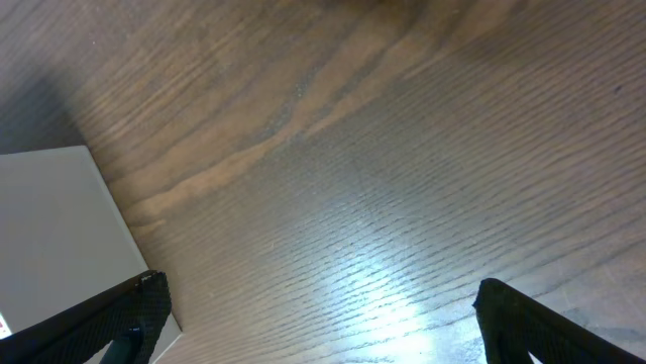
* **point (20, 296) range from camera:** 19 centimeters.
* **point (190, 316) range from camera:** 29 centimeters.
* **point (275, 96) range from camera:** 23 centimeters.
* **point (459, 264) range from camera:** 22 centimeters.
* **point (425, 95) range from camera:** 20 centimeters.
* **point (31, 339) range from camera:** 6 centimeters.
